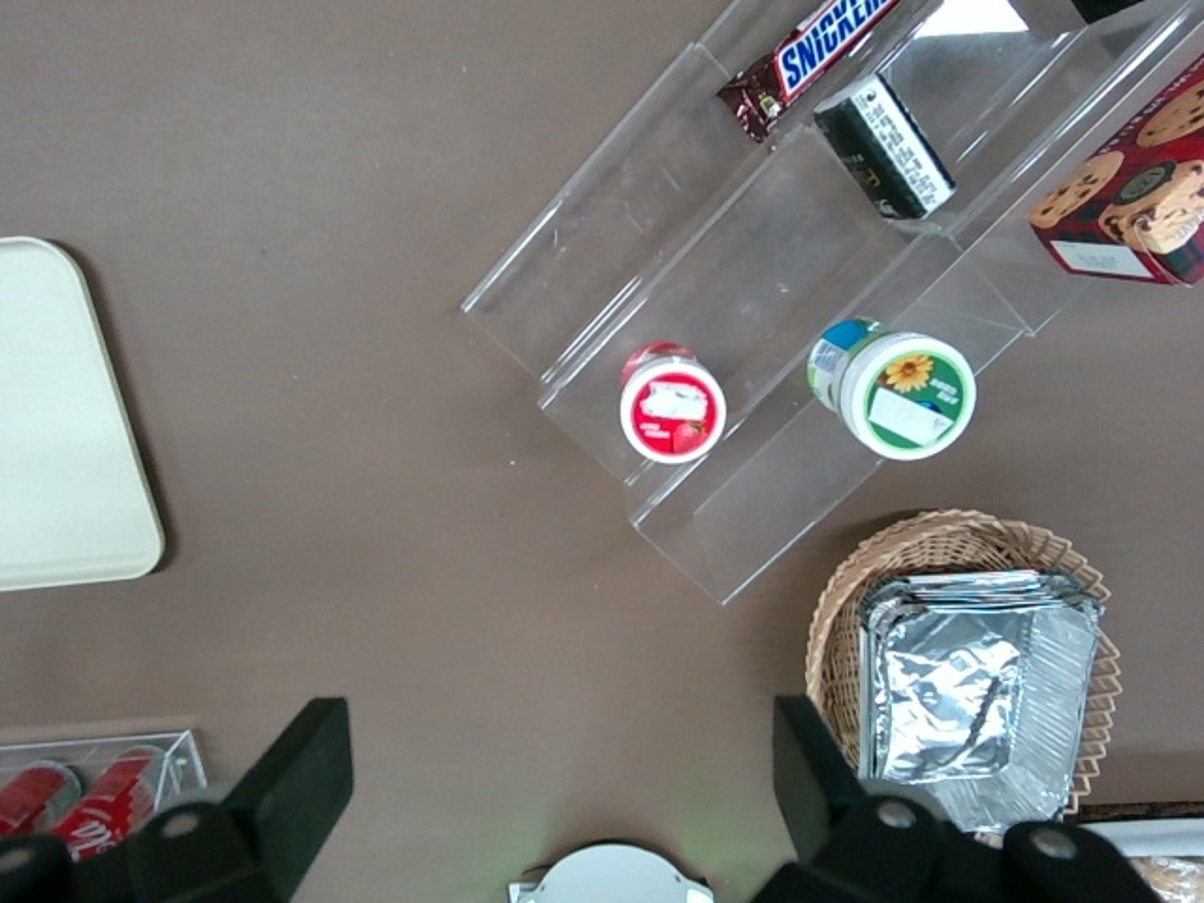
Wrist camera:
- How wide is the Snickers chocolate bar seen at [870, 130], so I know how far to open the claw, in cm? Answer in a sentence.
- It measures about 4.1 cm.
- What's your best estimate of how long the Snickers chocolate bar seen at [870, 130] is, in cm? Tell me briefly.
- around 7.7 cm
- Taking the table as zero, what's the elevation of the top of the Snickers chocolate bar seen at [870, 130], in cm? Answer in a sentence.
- It reaches 14.4 cm.
